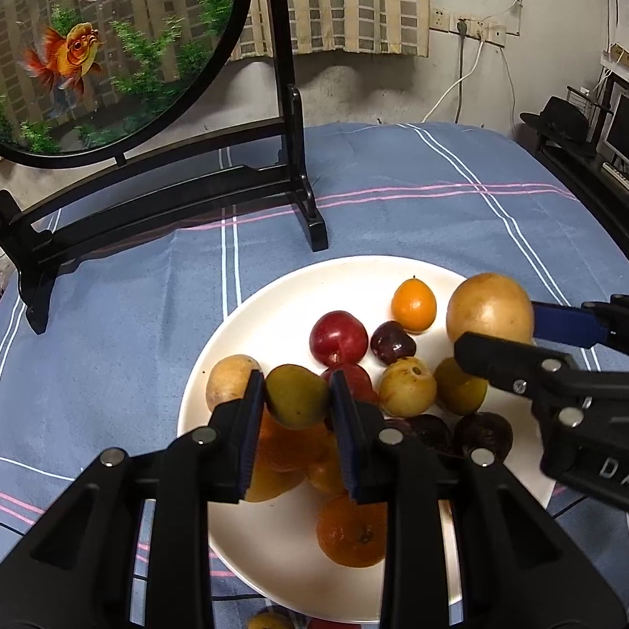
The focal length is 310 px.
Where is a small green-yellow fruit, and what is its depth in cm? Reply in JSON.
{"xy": [296, 395], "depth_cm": 11.0}
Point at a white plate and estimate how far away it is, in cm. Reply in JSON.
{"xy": [276, 302], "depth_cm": 22.9}
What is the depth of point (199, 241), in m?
0.32
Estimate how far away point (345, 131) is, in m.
0.42
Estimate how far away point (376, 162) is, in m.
0.36
